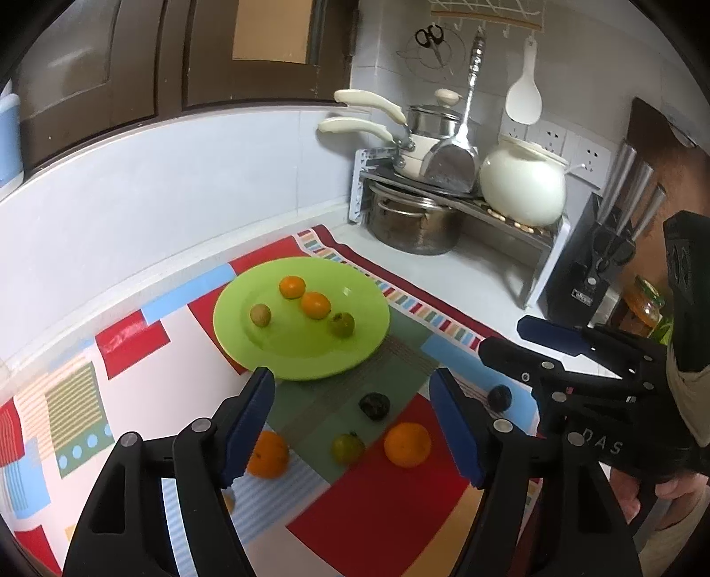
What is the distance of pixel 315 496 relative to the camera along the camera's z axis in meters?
0.181

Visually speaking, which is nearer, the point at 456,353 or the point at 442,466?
the point at 442,466

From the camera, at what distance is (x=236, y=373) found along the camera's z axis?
26.8 cm

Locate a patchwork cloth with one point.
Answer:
(382, 511)

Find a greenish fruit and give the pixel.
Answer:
(341, 324)

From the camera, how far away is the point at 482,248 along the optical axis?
55.9 cm

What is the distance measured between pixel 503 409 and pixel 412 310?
184 mm

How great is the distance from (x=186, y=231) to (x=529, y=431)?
1.650 ft

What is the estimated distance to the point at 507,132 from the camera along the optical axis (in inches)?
16.65

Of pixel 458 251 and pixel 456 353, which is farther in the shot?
pixel 458 251

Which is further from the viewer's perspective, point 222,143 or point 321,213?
point 321,213

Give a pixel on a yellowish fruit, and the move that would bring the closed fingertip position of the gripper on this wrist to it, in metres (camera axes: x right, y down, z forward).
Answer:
(260,315), offset (-0.105, -0.018, 0.172)

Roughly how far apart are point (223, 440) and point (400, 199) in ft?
1.430

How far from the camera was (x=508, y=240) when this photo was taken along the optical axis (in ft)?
1.767

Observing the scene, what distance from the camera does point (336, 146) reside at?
1.480 ft

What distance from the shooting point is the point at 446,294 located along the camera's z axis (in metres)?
0.411

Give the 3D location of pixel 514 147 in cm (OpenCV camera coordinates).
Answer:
(23.4, -22.2, 29.4)

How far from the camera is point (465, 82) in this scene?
0.357 metres

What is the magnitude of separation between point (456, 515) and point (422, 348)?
0.653 ft

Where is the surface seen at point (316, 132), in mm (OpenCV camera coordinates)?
(-60, -290, 402)
